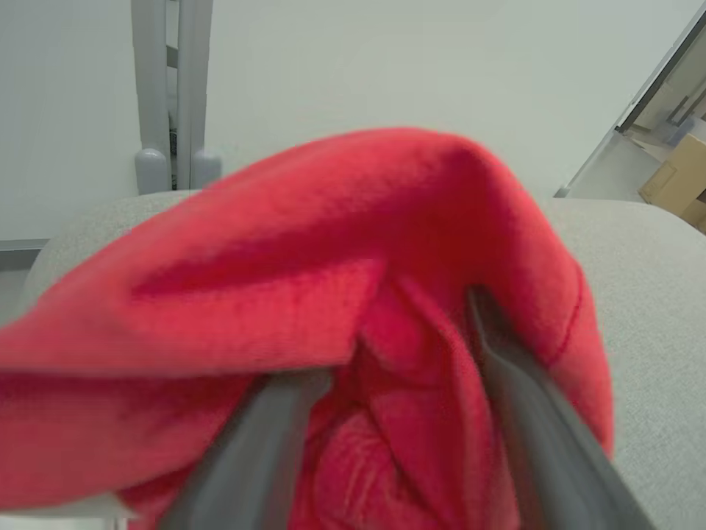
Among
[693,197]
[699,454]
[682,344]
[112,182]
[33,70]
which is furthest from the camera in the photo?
[693,197]

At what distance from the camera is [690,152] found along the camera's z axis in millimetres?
1833

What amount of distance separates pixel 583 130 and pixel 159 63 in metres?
0.935

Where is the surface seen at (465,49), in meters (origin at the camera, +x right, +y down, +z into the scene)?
(0.193, -0.372, 0.601)

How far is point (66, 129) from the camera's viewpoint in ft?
1.597

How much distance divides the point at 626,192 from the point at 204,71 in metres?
2.564

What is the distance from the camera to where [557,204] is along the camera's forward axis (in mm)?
543

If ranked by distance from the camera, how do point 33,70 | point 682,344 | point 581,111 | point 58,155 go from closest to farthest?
point 682,344, point 33,70, point 58,155, point 581,111

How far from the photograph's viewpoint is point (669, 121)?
11.828ft

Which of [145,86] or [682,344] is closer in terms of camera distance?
[682,344]

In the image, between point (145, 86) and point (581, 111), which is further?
point (581, 111)

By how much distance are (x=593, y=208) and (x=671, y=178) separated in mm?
2033

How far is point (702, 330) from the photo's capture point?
376 millimetres

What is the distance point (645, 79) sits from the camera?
815 mm

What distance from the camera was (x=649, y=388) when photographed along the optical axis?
27.5cm

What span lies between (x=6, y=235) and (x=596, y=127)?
1.236 m

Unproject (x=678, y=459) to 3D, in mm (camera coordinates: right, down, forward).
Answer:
(234, 141, 231)

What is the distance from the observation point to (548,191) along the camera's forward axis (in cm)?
102.0

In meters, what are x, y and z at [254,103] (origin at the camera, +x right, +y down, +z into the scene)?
(-0.147, -0.241, 0.553)

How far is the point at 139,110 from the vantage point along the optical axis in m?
0.502

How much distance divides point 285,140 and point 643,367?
1.872ft

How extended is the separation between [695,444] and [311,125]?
61.7cm

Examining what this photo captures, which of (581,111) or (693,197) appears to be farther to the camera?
(693,197)
